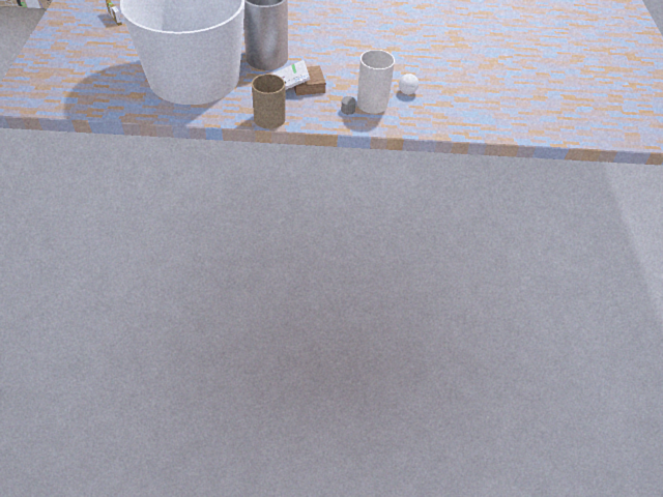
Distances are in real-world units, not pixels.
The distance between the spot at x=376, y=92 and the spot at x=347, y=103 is 5.9 centimeters.
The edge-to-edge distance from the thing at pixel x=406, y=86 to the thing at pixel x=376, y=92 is 3.2 centimeters.
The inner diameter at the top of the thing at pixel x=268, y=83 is 5.5 centimeters.
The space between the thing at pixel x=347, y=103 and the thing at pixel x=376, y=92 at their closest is 0.9 centimeters.
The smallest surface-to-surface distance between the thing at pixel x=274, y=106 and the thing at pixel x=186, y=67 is 7.0 centimeters.
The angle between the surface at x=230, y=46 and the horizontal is 82°.
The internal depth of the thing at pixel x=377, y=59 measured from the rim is 9.6 centimeters.
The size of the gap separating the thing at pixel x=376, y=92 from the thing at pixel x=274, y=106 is 14.4 centimeters.
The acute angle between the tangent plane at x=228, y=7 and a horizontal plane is 83°.
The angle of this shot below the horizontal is 50°.
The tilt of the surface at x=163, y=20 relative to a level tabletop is 82°.
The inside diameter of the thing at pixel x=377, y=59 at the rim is 6.0 centimeters.
